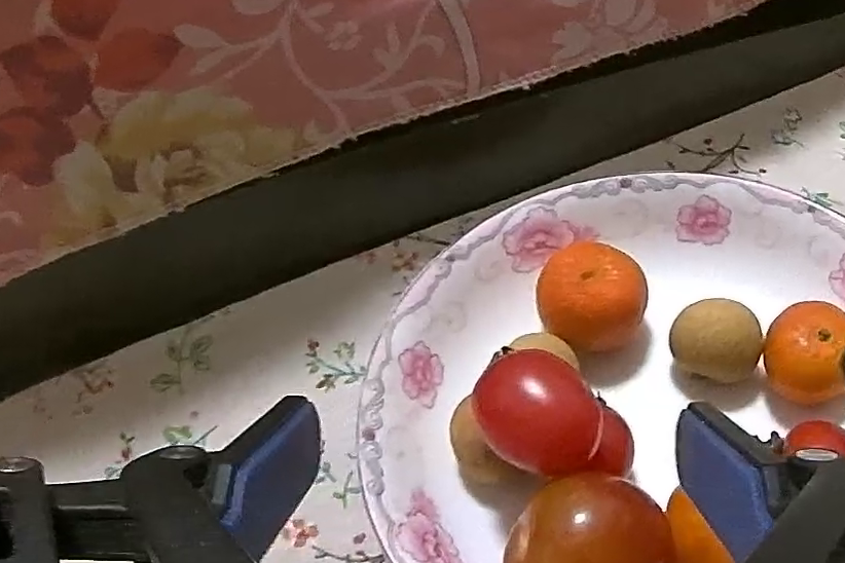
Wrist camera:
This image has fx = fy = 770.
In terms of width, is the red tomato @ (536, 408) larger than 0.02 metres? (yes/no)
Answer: yes
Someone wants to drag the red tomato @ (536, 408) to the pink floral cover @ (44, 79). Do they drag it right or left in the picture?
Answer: left
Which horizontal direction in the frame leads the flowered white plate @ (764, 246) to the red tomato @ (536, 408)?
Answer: left
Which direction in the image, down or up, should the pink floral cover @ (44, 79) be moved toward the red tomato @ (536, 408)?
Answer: down
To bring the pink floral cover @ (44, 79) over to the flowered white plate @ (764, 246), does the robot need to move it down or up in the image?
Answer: down
